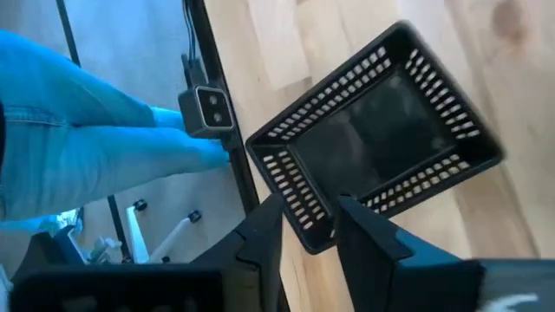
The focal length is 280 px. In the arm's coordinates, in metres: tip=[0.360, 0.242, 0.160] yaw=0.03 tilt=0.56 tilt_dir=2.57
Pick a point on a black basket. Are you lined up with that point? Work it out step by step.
Black basket: pixel (381, 143)
Spot straight below the gripper: (377, 168)
Offset right in the image: about 0.004 m
Offset up in the image: about 0.023 m
Image right, in the arm's axes = (cos(yaw), sin(yaw)) = (cos(0.03), sin(0.03)) = (1.000, 0.030)
Image up, in the arm's axes = (-sin(yaw), cos(yaw)) = (-0.030, 1.000)
Move = offset right * image right + offset up * image up = 0.004 * (1.000, 0.030) + 0.023 * (-0.030, 1.000) = (0.003, 0.023) m
Goal = tip + move = (0.360, 0.242) + (0.003, 0.023) = (0.363, 0.265) m
Distance to move = sqrt(0.003^2 + 0.023^2) = 0.023 m
Lined up (within 0.02 m)? 0.023 >= 0.02, so no
